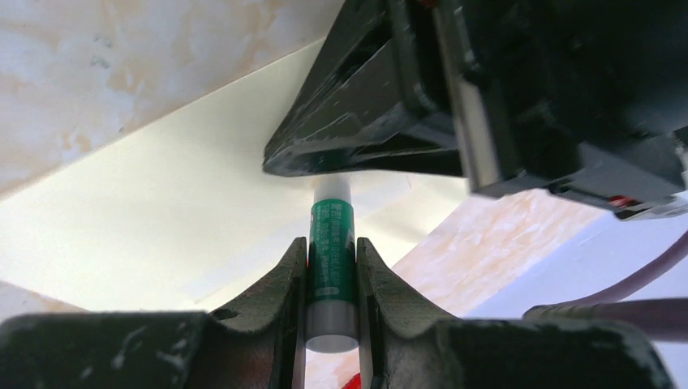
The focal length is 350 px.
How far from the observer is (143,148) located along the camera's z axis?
0.124 m

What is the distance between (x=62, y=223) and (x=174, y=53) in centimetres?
8.4

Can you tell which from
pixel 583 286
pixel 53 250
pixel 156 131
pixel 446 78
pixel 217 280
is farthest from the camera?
pixel 583 286

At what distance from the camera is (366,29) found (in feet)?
0.291

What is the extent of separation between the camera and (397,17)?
0.250 ft

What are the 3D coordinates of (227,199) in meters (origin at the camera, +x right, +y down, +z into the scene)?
(-0.052, 0.001, 0.157)

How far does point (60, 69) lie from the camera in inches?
3.85

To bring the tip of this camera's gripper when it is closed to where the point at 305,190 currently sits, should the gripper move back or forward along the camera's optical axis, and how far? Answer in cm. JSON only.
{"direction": "forward", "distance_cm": 2.2}

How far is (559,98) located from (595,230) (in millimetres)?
414

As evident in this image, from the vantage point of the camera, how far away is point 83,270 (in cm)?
15.7

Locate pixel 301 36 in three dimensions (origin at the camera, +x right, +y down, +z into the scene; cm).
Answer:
(-1.4, -5.3, 11.6)

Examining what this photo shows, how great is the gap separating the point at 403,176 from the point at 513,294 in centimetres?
34.3

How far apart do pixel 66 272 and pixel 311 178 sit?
117mm

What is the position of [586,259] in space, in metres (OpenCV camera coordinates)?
(0.276, 0.072, 0.397)

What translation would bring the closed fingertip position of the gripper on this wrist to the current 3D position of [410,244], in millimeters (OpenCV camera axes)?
(52, 14, 106)

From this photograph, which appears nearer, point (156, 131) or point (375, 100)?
point (375, 100)

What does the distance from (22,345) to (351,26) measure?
94 mm

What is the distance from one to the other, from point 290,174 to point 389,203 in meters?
0.083

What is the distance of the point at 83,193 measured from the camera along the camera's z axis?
129mm

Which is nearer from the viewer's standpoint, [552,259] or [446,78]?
[446,78]

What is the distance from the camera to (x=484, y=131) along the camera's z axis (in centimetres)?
6.2

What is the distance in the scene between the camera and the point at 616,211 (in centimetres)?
11.3

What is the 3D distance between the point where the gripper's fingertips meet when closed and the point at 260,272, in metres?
0.080

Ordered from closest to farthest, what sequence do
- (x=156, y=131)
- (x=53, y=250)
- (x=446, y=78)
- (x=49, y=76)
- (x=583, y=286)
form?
(x=446, y=78) → (x=49, y=76) → (x=156, y=131) → (x=53, y=250) → (x=583, y=286)

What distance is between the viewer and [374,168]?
13.5 cm

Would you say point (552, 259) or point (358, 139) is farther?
point (552, 259)

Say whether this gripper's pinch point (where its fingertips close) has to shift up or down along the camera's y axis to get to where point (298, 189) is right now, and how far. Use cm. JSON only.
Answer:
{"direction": "up", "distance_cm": 2.4}
